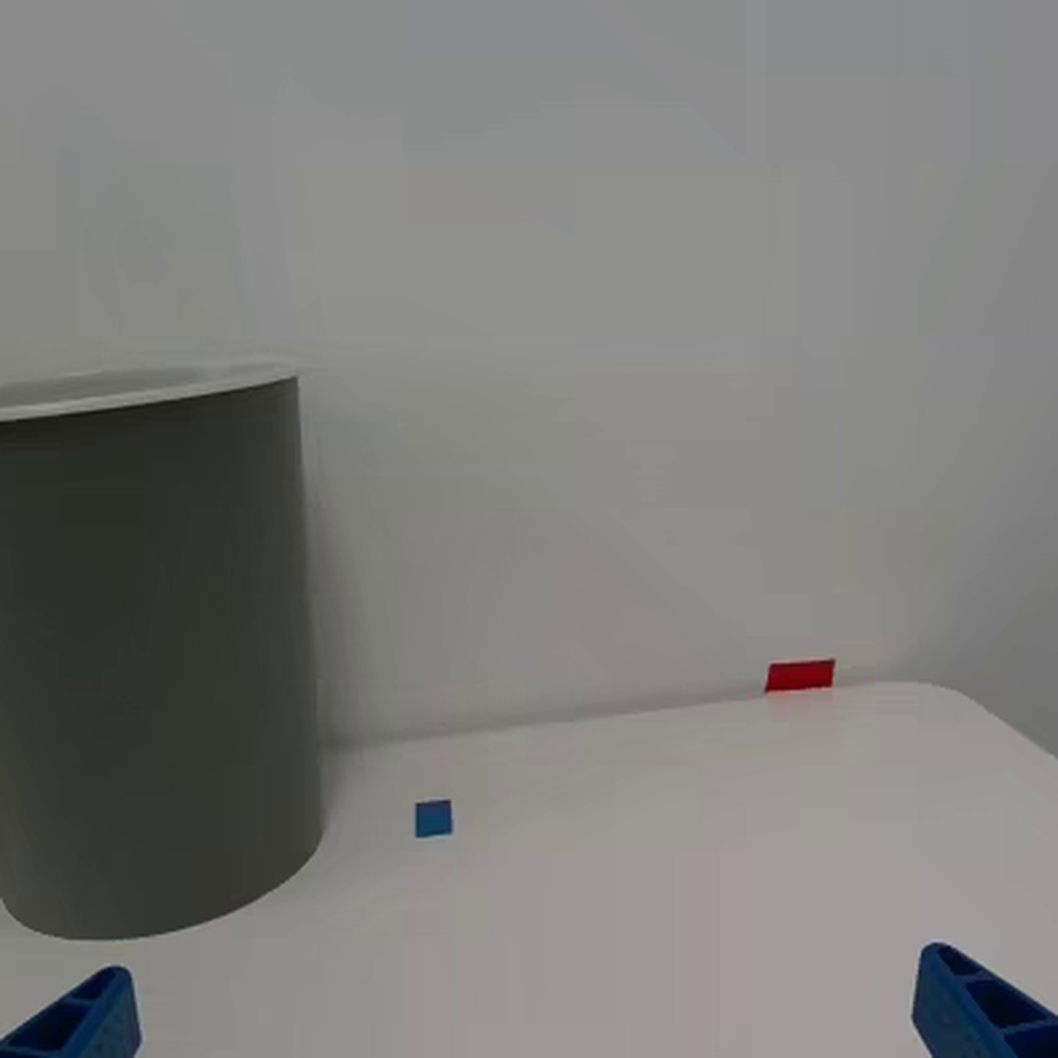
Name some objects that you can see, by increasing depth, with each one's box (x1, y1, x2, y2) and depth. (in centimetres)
- blue square sticker: [416, 800, 454, 838], 55.0 cm
- red tape piece: [765, 658, 835, 693], 67.6 cm

